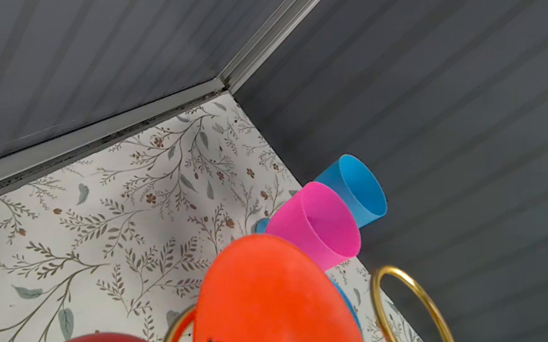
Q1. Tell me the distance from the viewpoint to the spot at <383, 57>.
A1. 73.4 centimetres

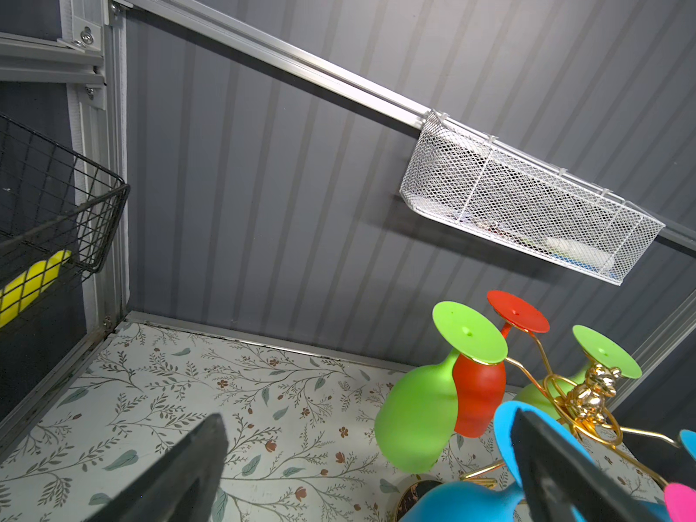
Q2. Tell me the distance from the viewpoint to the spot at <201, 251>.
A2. 54.4 centimetres

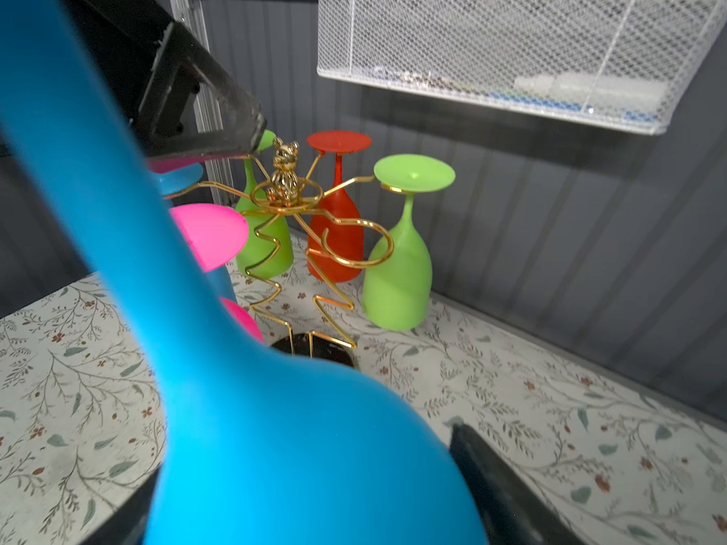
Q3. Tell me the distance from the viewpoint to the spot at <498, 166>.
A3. 49.3 centimetres

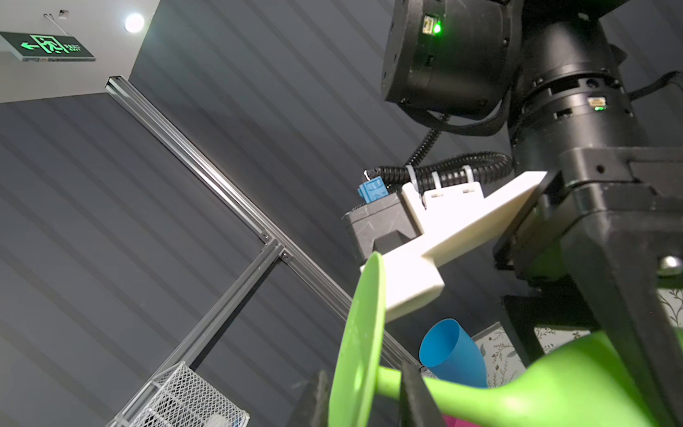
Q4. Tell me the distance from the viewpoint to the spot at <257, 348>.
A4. 62.5 centimetres

